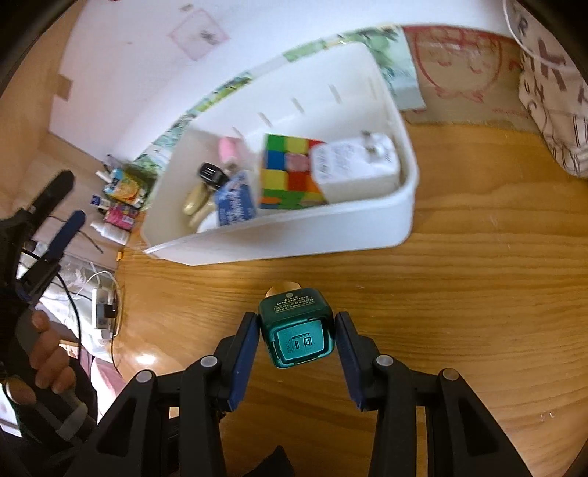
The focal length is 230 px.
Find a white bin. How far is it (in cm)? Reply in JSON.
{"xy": [331, 95], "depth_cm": 25.2}
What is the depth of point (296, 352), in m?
0.11
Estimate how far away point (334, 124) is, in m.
0.26
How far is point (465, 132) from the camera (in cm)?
16.7
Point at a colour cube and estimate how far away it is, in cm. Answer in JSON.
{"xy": [289, 186], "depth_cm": 17.5}
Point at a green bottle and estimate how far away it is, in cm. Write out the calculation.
Position in the image: (297, 317)
Edge pixels: (261, 332), (332, 312)
Span in pixels = √((332 − 261)² + (332 − 312)²) = 74 px
Actual span ≈ 3.6 cm
Depth = focal length × actual span ÷ span in pixels = 230 × 3.6 ÷ 74 = 11.2 cm
